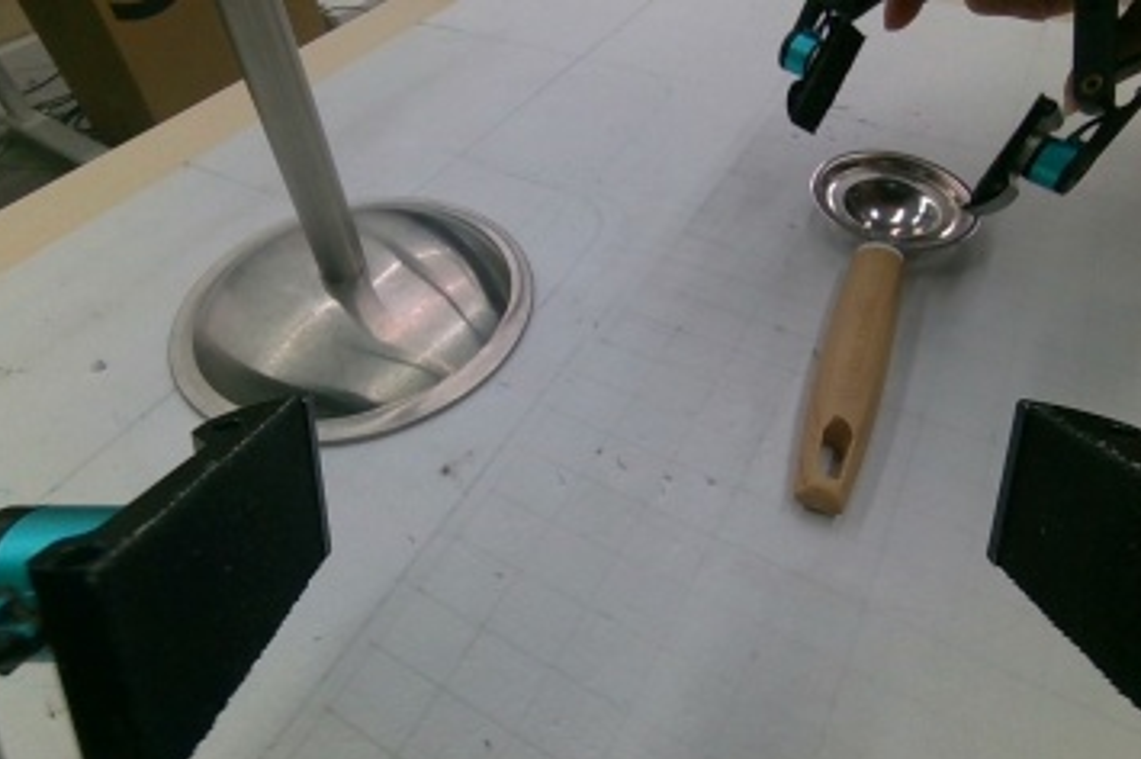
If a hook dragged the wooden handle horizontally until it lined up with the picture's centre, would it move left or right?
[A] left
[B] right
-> A
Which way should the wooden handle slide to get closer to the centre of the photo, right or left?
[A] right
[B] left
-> B
